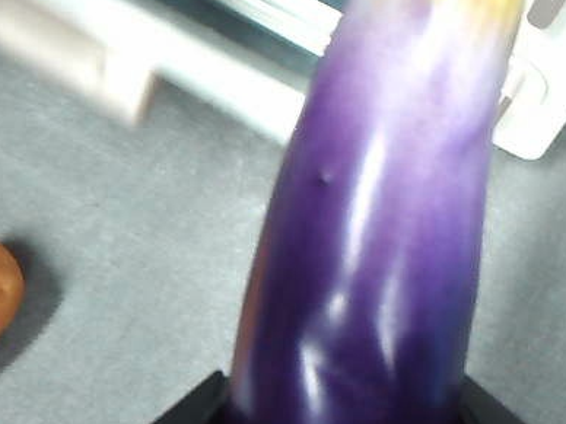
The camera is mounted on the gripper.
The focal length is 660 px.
Input: what is distance of the glossy purple eggplant at column 377, row 249 to the camera
Reply in plain English.
Output: Estimated at 8.2 centimetres.
Input: How far back is pixel column 99, row 292 relative to pixel column 212, row 414, as seen by the camera? Reply in plain English.
Output: 25.2 centimetres more distance.
Input: From the glossy purple eggplant at column 377, row 249, how far is pixel column 99, row 292? Reply in plain English.
Output: About 29.3 centimetres, straight-line.
Input: Is pixel column 331, row 305 at less than 4 centimetres from the camera? Return a boolean.
Output: false
Input: Pixel column 85, row 105 is how far from the camera? Reply in plain English.
Output: It's roughly 39.8 centimetres from the lens.
